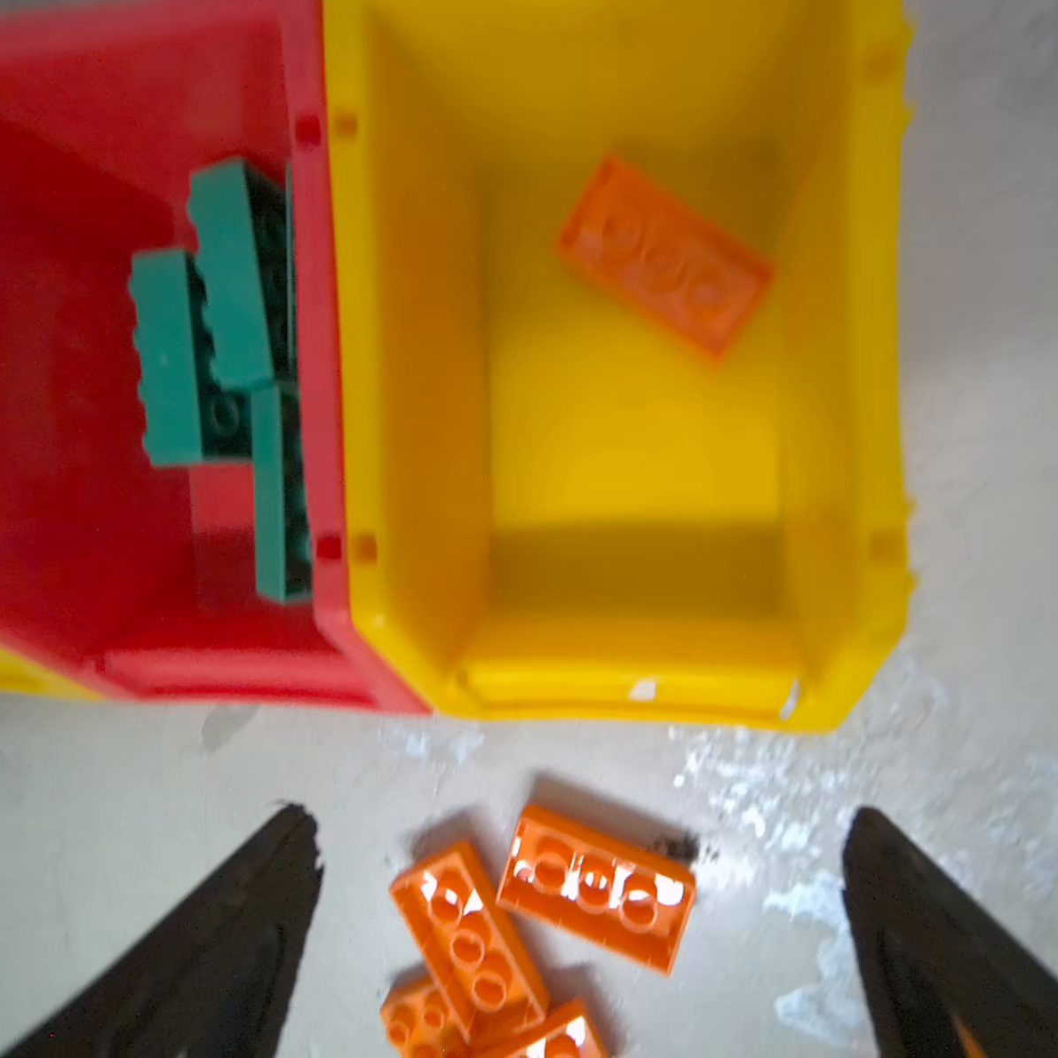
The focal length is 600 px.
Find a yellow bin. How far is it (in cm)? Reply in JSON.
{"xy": [627, 515], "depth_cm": 20.4}
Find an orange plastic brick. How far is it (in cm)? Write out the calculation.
Location: (592, 886)
Endpoints: (512, 854), (686, 924)
Apparent span = √((686 - 512)² + (924 - 854)²) = 188 px
Actual span ≈ 6.3 cm
Distance = focal length × actual span / apparent span = 600 × 6.3 / 188 = 20.1 cm
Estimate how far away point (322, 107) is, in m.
0.134
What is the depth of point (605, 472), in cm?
20.4
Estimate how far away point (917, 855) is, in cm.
8.2
